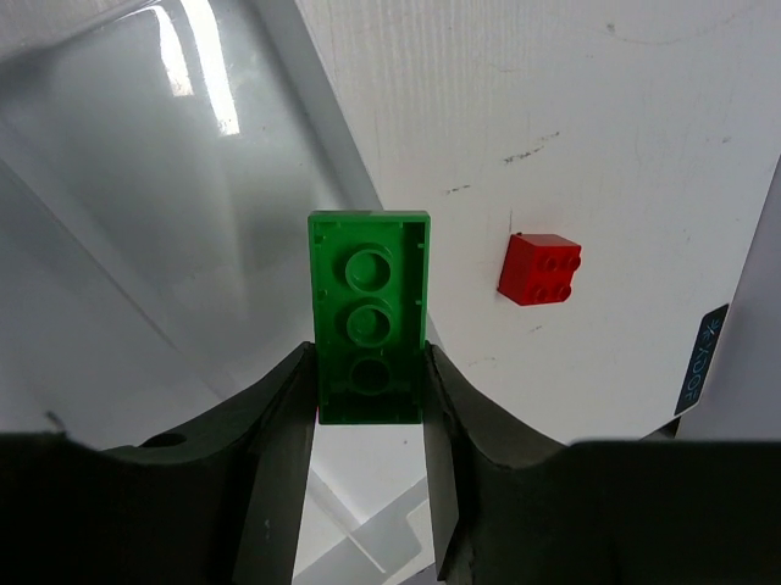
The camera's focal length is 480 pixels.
If the green lego at column 367, row 255 tows the small red studded plastic brick at column 541, row 261 behind it, which way is the pair heading in the image, left or right?
1. right 2. left
2. left
Assuming x increases rightward, does the small red studded plastic brick at column 541, row 261 have a larger x-coordinate than the image's centre pixel?
1. no 2. yes
2. yes
To focus on the green lego at column 367, row 255 instead of the small red studded plastic brick at column 541, row 261, should a photographer set the lens farther or nearer?
1. nearer 2. farther
1. nearer
